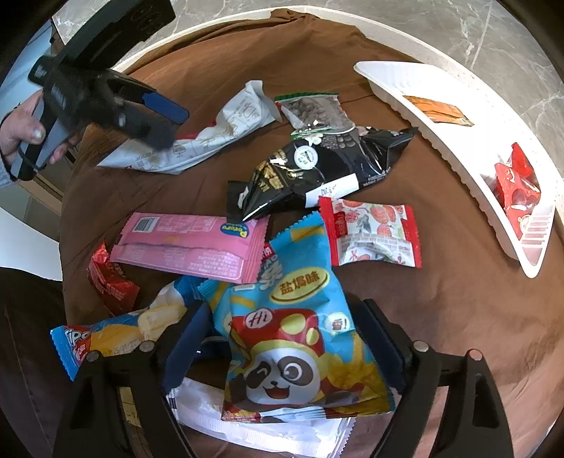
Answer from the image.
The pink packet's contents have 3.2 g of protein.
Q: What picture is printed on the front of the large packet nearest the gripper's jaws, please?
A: A cartoon panda face
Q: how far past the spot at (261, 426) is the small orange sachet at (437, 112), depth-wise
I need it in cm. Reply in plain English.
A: The depth of the small orange sachet at (437, 112) exceeds that of the spot at (261, 426) by 8.4 centimetres.
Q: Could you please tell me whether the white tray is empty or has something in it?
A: The white tray has a couple of small packets in it.
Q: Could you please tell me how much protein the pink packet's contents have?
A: 3.2 g of protein
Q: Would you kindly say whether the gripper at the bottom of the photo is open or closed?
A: The gripper is open, with its two jaws apart.
